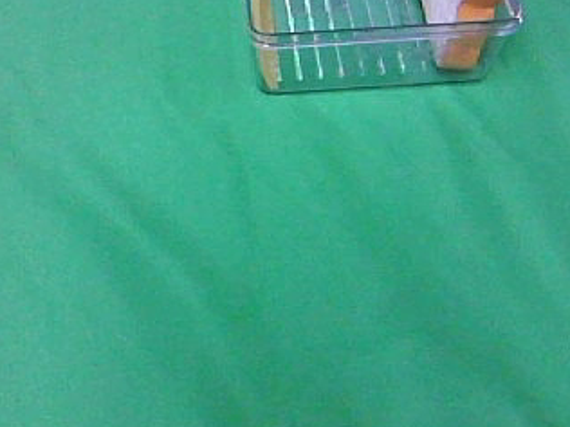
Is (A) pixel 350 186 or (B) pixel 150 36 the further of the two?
(B) pixel 150 36

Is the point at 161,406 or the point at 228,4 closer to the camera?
the point at 161,406

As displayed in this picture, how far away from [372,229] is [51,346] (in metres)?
0.150

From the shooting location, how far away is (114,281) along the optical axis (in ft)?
1.303

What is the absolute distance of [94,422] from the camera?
366 millimetres

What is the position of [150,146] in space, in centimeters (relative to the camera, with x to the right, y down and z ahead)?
(-6.6, -3.2, 43.4)

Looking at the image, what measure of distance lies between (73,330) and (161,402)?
50 millimetres

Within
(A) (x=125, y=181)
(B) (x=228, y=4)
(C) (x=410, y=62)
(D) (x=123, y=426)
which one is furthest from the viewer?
(B) (x=228, y=4)

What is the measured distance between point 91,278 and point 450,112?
0.643 ft

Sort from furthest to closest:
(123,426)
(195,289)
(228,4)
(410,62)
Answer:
1. (228,4)
2. (410,62)
3. (195,289)
4. (123,426)

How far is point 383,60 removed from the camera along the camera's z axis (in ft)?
1.486

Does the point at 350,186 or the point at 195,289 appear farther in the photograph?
the point at 350,186

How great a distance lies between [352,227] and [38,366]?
0.150 m

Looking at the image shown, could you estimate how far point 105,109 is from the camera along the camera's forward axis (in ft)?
1.462

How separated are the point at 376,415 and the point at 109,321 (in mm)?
117

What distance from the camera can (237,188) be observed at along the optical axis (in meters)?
0.425

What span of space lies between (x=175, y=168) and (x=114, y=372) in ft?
0.335

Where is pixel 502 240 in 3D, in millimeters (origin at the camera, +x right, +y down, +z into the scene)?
(99, 12, 418)

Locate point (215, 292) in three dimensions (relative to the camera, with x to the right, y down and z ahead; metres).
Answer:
(-0.030, 0.034, 0.397)

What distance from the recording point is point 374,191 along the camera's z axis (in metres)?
0.427

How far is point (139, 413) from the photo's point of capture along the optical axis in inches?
14.51

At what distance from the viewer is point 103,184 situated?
422 millimetres

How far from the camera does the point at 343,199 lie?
1.393 feet
